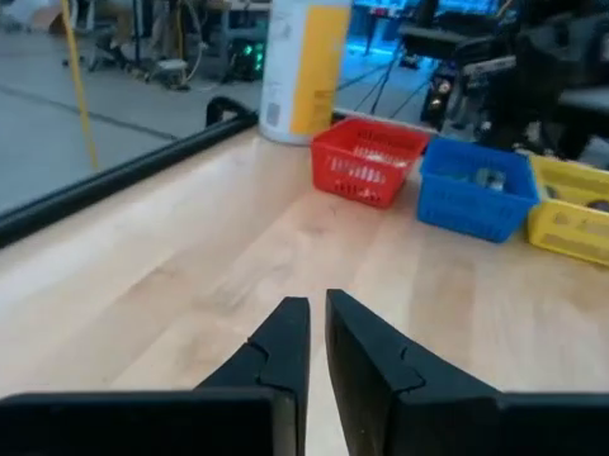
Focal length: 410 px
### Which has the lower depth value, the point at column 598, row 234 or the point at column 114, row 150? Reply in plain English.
The point at column 598, row 234 is nearer.

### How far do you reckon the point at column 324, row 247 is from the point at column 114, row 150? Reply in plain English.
About 83.1 in apart.

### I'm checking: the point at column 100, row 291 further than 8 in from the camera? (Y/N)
Y

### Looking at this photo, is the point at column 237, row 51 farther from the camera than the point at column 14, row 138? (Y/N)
Y

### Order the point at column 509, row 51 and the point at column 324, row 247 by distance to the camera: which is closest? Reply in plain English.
The point at column 324, row 247, by the look of it.

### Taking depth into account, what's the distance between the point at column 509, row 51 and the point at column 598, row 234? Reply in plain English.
Roughly 8.4 in.

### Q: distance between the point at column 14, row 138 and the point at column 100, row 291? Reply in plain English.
About 99.9 in, straight-line.

